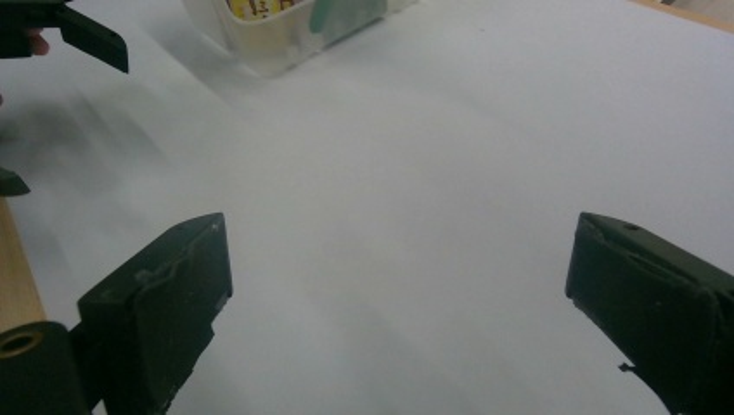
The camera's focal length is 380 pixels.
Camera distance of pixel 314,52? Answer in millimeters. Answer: 316 mm
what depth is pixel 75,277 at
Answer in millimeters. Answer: 209 mm
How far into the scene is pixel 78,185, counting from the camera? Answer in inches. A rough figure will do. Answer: 10 in
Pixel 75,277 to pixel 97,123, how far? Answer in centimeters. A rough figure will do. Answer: 13 cm
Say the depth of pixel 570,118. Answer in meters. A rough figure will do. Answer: 0.26 m
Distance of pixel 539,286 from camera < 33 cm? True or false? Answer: true
